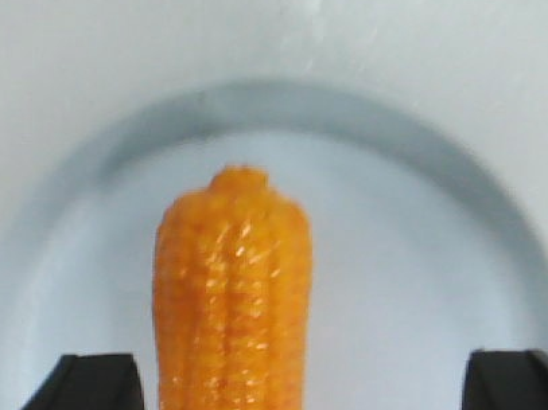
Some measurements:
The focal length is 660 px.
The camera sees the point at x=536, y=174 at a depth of 208 mm.
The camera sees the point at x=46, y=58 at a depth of 217 mm.
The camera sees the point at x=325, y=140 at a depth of 210 mm.
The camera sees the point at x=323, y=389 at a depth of 208 mm.
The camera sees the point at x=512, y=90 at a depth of 210 mm.
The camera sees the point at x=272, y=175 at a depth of 210 mm.
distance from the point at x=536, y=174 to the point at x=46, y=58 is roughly 160 mm
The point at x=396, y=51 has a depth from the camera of 211 mm.
